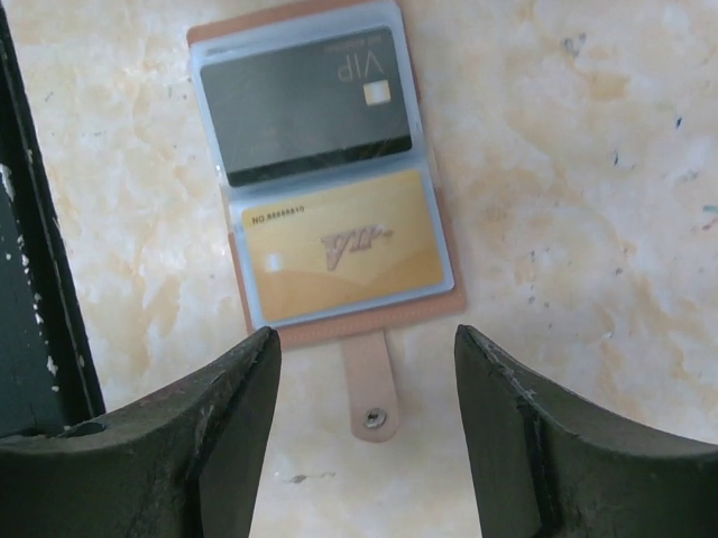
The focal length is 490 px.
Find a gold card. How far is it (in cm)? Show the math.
Location: (341, 241)
Edges: (253, 266), (433, 225)
Span in the image = √((433 − 253)² + (266 − 225)²) = 185 px
Physical span ≈ 8.6 cm
Depth = focal length × physical span ÷ span in the image = 490 × 8.6 ÷ 185 = 22.8 cm
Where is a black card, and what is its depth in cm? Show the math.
Location: (304, 101)
Edges: (214, 127), (402, 88)
Span in the image = √((402 − 214)² + (127 − 88)²) = 192 px
Physical span ≈ 8.5 cm
Depth = focal length × physical span ÷ span in the image = 490 × 8.5 ÷ 192 = 21.7 cm
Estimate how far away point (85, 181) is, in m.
0.24
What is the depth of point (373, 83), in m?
0.21
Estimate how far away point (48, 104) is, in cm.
24.1
